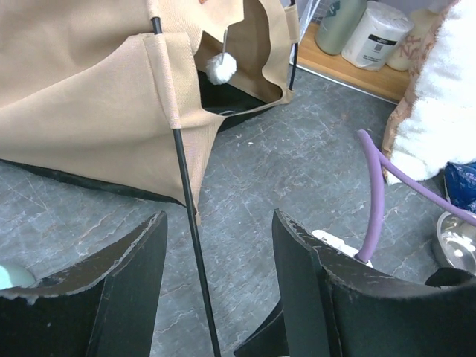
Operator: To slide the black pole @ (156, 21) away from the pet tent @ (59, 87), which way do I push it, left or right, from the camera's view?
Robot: right
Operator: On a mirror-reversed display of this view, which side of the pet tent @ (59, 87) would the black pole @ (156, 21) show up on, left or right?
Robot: left
